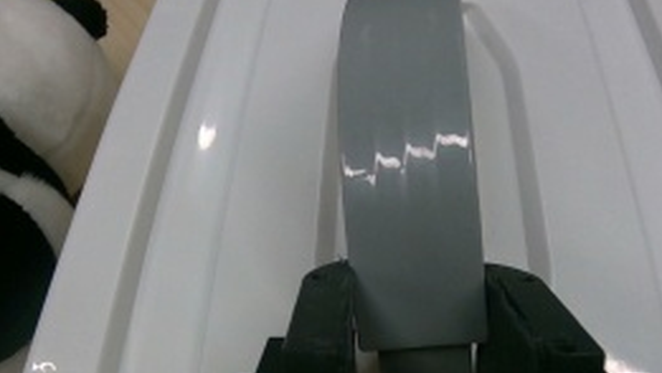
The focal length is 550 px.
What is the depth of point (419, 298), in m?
0.101
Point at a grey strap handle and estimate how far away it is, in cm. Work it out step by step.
Pixel: (409, 183)
Endpoints: (340, 168), (471, 159)
Size in the image = sqrt((471 - 340)^2 + (168 - 159)^2) = 131 px
Real size ≈ 2.5 cm
Distance = focal length * real size / size in the image = 550 * 2.5 / 131 = 10.5 cm
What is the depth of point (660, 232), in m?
0.157
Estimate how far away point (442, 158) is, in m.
0.101
